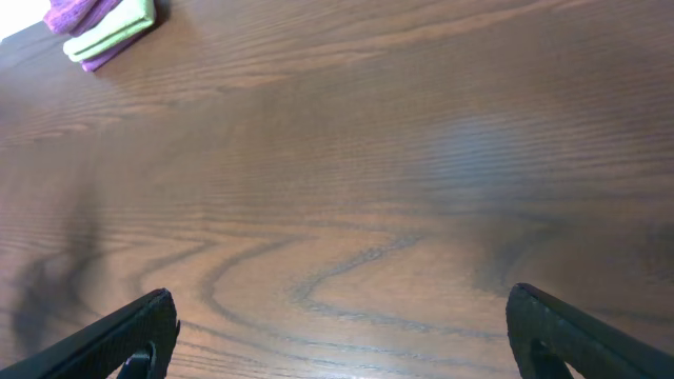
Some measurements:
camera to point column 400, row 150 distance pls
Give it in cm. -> 28.0cm
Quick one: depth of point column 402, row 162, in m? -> 0.275m
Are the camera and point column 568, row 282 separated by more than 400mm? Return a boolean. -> false
